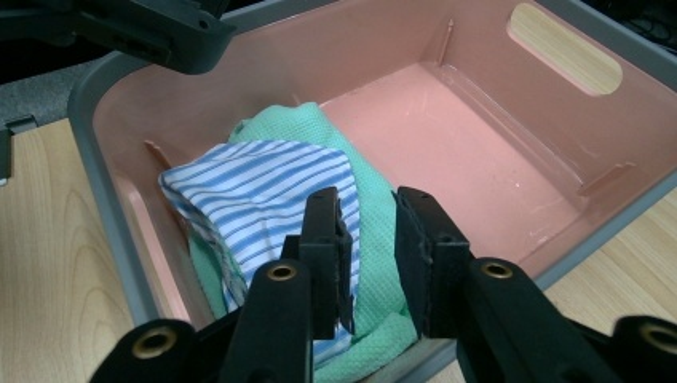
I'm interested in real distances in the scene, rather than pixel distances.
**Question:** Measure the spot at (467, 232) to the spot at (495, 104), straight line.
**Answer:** It comes to 11.5 cm.

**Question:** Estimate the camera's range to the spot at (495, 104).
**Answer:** 27.1 cm or so.

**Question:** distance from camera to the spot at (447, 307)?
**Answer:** Roughly 7.2 cm from the viewpoint.

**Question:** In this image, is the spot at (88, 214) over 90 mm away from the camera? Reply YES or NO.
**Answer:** YES

